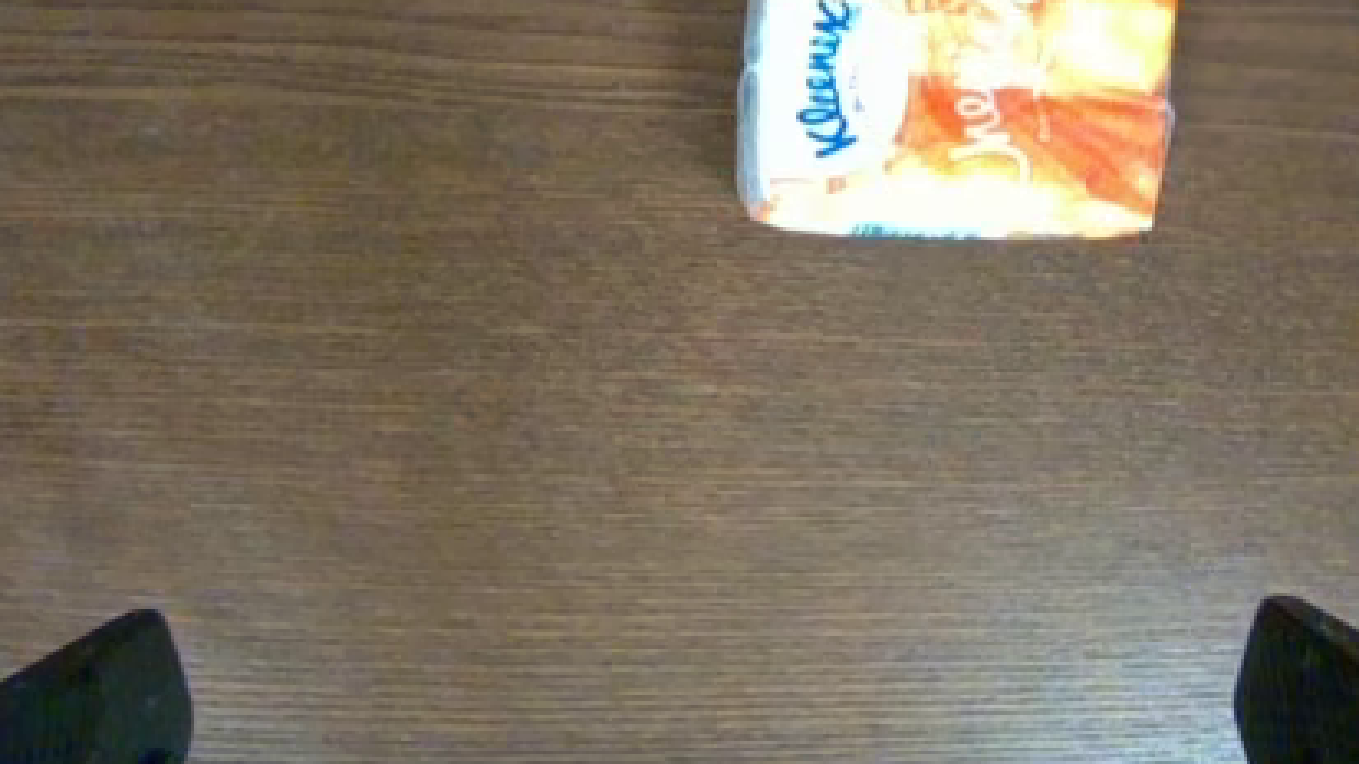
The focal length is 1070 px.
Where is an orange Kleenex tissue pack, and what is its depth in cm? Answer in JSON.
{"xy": [955, 87], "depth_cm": 18.8}
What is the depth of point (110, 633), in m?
0.085
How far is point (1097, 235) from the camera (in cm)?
19.7
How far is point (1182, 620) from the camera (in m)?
0.227
